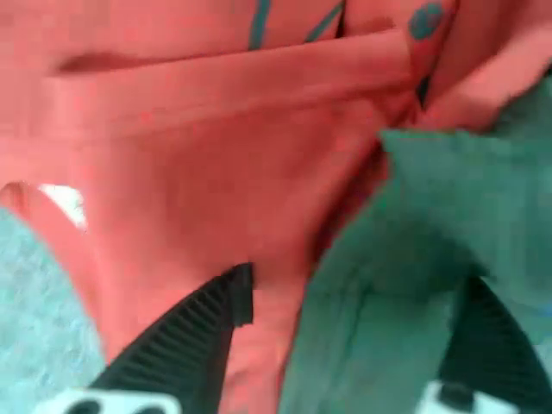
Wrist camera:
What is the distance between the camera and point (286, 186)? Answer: 14.5 centimeters
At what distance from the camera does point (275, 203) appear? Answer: 14.6 centimeters
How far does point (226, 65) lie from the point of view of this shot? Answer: 13.6 centimeters
